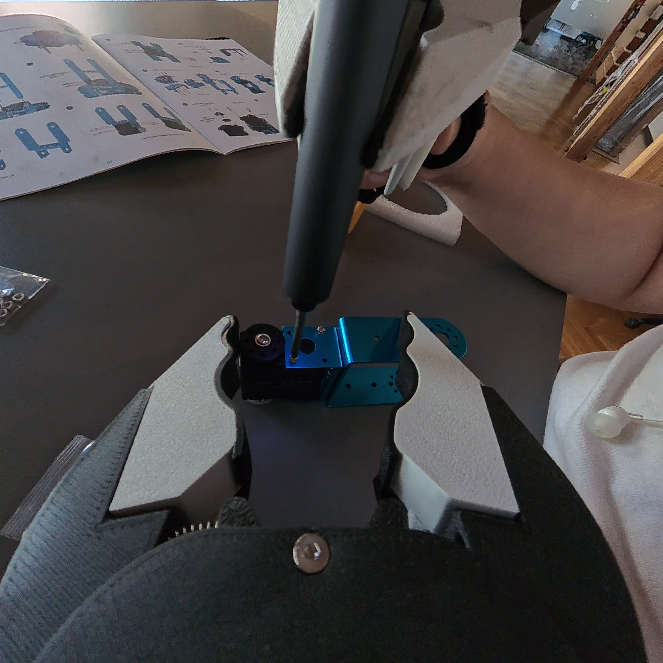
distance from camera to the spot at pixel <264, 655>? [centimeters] About 3.8 centimeters.
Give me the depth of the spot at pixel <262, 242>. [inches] It's roughly 9.6 inches from the lens.
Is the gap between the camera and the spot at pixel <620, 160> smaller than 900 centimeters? yes
